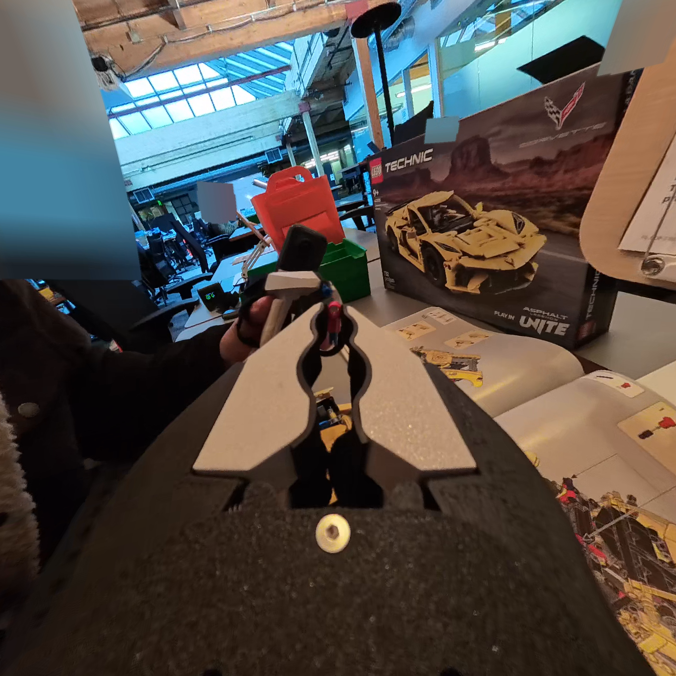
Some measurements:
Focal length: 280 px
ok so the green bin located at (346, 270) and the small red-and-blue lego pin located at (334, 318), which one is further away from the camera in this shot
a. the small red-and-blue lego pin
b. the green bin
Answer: b.
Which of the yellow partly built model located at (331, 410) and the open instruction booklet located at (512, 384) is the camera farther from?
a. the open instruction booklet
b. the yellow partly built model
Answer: b.
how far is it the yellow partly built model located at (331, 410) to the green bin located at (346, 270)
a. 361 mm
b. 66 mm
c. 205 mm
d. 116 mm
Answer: a.
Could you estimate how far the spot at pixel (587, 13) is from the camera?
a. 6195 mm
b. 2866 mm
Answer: b.
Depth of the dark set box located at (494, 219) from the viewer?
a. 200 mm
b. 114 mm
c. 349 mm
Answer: c.
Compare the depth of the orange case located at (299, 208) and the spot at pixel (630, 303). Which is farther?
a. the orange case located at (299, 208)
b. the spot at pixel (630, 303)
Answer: a.
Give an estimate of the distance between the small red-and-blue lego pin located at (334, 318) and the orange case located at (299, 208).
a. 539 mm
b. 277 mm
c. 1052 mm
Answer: c.
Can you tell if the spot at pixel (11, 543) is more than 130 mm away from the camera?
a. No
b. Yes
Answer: b.
